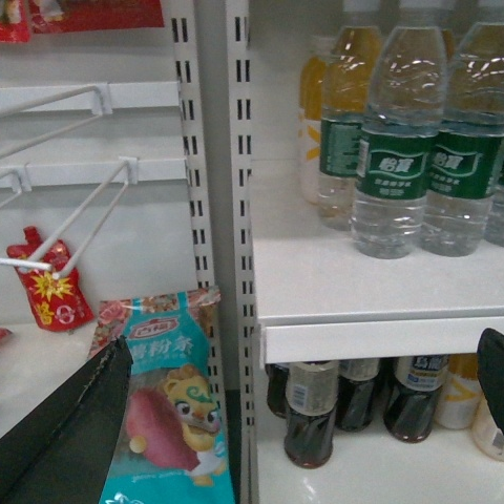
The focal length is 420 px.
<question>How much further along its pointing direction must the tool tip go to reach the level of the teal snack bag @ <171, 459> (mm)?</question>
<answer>The forward distance from the fingertips along the gripper's axis to the teal snack bag @ <171, 459> is 201 mm.</answer>
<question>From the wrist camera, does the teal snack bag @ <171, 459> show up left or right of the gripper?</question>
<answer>Relative to the gripper, the teal snack bag @ <171, 459> is on the left.</answer>
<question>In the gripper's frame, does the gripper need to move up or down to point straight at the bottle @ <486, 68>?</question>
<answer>To aim directly at the bottle @ <486, 68>, the end effector must shift, in its own frame, up.</answer>
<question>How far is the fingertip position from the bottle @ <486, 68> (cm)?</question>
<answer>From the end effector fingertips to the bottle @ <486, 68> it is 33.8 cm.</answer>
